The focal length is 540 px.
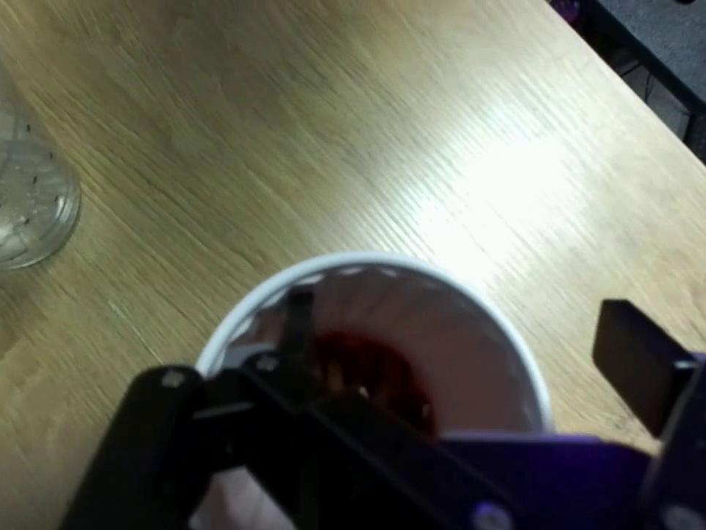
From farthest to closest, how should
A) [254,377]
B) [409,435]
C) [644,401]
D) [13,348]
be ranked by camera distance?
1. [13,348]
2. [644,401]
3. [254,377]
4. [409,435]

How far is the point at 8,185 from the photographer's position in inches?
6.71

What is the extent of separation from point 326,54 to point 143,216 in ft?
0.41

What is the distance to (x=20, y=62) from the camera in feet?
0.84

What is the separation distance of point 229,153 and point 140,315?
88mm

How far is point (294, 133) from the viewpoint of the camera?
0.886 ft

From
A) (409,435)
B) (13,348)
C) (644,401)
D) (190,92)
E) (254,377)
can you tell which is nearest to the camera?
(409,435)

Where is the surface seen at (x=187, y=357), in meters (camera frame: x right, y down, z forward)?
(-0.075, 0.042, 0.243)

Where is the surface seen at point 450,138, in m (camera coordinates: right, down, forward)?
(0.051, -0.066, 0.282)

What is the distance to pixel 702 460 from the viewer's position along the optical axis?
3.24 inches

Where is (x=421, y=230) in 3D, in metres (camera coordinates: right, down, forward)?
(0.034, -0.017, 0.272)

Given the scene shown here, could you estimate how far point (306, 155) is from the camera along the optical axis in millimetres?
269

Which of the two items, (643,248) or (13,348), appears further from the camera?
(643,248)

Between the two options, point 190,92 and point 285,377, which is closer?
point 285,377

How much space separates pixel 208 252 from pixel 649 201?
0.23 m

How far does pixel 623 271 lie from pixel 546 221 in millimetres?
47

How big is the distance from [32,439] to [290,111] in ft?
0.62

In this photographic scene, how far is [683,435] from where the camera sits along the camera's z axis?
8.9cm

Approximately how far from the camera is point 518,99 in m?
0.29

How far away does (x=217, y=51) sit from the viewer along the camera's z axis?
0.27 metres

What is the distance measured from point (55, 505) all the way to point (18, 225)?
121 mm

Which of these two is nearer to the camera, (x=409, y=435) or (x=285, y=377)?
(x=409, y=435)

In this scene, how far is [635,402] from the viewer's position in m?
0.14
